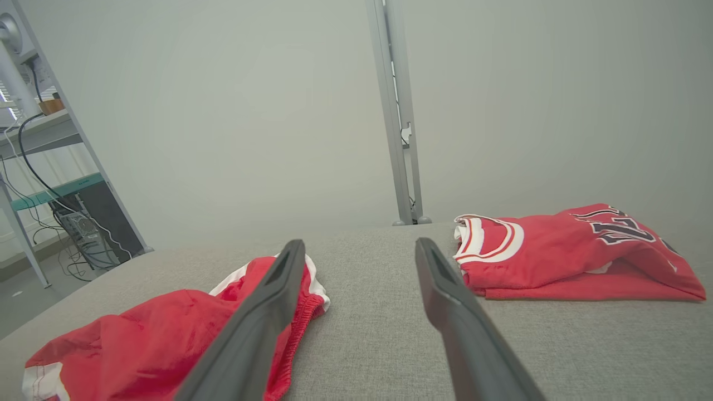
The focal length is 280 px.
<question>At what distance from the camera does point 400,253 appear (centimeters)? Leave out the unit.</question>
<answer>38.7</answer>
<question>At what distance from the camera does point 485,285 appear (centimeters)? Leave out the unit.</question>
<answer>26.9</answer>
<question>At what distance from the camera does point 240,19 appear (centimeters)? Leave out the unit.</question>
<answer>65.4</answer>
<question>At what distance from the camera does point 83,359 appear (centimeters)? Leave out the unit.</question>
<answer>26.0</answer>
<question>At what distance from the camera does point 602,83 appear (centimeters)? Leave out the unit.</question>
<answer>56.8</answer>
